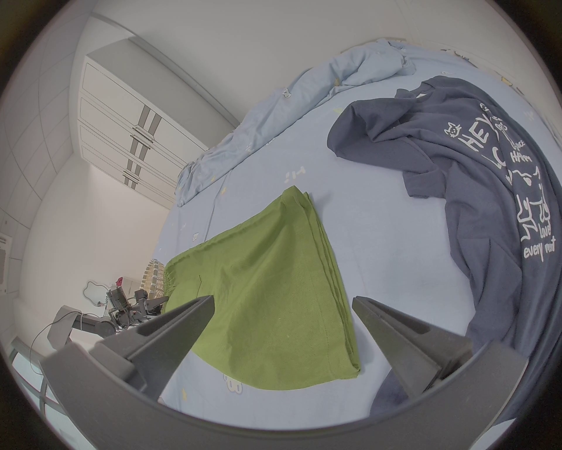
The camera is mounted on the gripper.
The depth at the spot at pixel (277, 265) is 21.4 cm.
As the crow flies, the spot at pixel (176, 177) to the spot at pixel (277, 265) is 175.0 cm.
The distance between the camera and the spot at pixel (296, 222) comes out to 23.0 cm.
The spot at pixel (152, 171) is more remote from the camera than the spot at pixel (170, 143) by 28.7 cm.
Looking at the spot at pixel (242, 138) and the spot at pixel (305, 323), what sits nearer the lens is the spot at pixel (305, 323).
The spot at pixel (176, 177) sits 141.4 cm from the camera.
